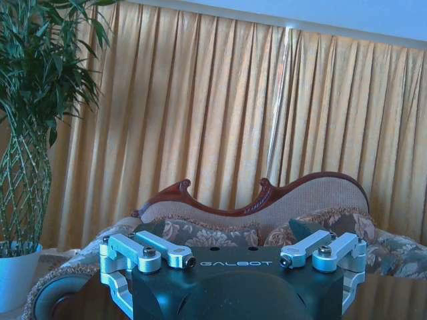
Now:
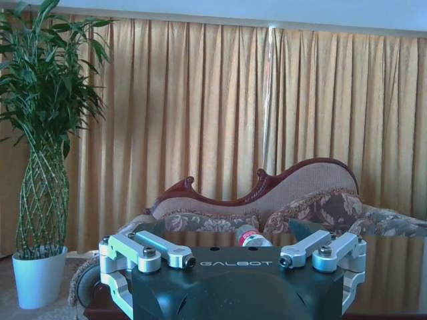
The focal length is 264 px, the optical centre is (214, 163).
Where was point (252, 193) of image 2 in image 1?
[253, 204]
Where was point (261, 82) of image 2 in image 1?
[272, 85]
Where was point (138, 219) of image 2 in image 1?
[124, 222]
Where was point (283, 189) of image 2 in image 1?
[287, 203]
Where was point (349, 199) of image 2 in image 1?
[361, 221]
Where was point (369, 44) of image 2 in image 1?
[390, 55]
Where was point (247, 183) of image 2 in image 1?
[248, 192]
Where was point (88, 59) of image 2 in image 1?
[88, 42]
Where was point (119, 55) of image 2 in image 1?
[123, 41]
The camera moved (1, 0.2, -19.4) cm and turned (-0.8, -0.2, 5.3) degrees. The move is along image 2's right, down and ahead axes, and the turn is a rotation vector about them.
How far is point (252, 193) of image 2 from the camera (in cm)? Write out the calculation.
Match in image 1: (253, 204)
Lens distortion: small
Corrected for the turn = (253, 204) rotated by (0.8, 0.2, -5.3) degrees = (257, 196)
Shift in x = 257 - 252 = 5 px, too small to triangulate
Depth by eye: about 208.1 cm
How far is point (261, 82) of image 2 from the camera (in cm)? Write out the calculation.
Match in image 1: (272, 85)
Lens distortion: small
Corrected for the turn = (272, 85) rotated by (0.8, 0.2, -5.3) degrees = (266, 76)
Shift in y = 76 - 82 = -6 px, too small to triangulate
Depth by eye: about 258.9 cm
